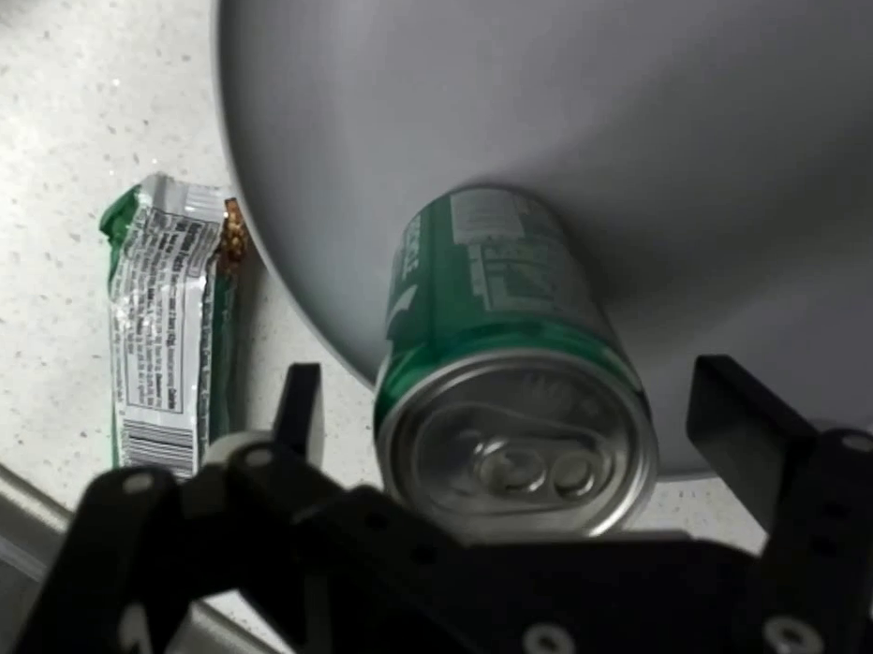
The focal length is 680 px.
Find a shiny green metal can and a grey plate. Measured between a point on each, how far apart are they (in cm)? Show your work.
Shiny green metal can: pixel (515, 437), depth ≈ 13.0 cm
Grey plate: pixel (732, 117), depth ≈ 20.2 cm
Difference across the image ≈ 11.3 cm
Depth difference = 20.2 - 13.0 = 7.2 cm
Distance = √(difference across the image² + depth difference²) = √(11.3² + 7.2²) = 13.4 cm
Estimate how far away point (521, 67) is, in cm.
20.0
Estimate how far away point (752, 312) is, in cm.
22.7
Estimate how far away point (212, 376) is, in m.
0.228
